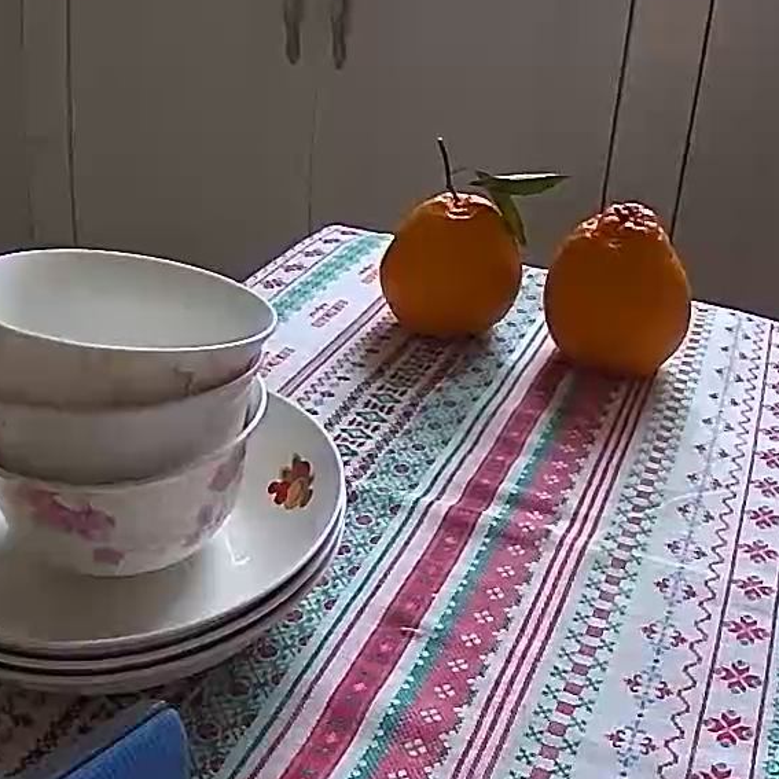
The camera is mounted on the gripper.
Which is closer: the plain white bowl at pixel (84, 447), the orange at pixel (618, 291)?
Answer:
the plain white bowl
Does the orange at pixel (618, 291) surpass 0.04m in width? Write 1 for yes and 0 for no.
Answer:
1
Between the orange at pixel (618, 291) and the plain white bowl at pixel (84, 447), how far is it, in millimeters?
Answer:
315mm
